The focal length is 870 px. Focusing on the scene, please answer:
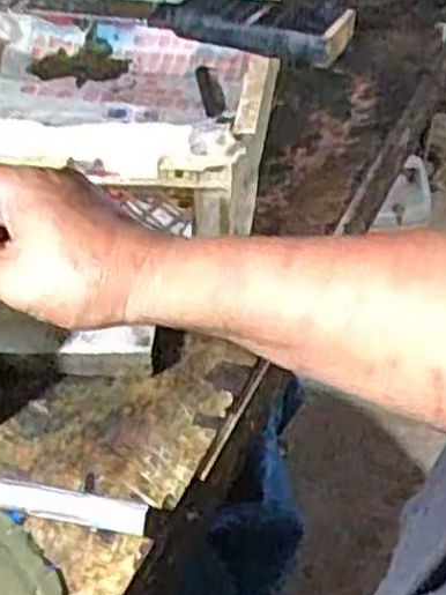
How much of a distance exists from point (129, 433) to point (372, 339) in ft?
0.689

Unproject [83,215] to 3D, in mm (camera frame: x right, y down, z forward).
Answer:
(-67, -39, 419)

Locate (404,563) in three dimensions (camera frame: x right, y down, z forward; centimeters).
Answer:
(10.8, 15.8, 52.1)

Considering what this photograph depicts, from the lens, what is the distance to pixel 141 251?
413 mm

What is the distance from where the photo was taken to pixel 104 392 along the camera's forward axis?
56.9cm

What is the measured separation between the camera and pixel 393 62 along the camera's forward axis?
0.921 metres

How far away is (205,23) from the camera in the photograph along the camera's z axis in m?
0.636

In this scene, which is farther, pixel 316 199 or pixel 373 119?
pixel 373 119

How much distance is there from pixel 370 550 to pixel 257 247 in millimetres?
808

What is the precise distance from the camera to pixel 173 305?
417mm

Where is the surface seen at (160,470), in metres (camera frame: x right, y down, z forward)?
(-0.038, 0.105, 0.521)

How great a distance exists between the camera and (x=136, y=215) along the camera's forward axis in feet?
1.889

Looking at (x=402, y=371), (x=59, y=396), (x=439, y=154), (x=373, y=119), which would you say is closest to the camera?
(x=402, y=371)

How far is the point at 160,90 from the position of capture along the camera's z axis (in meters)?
0.843

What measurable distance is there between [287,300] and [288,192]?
350 millimetres

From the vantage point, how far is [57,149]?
0.573 meters

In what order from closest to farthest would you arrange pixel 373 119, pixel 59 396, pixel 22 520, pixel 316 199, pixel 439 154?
pixel 22 520 → pixel 59 396 → pixel 316 199 → pixel 373 119 → pixel 439 154

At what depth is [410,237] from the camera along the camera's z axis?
39.6 centimetres

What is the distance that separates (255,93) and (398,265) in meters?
0.238

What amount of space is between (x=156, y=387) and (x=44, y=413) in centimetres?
7.5

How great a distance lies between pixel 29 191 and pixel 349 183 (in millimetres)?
382

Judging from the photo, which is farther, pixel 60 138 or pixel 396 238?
pixel 60 138

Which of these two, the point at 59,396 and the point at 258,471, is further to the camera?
the point at 258,471
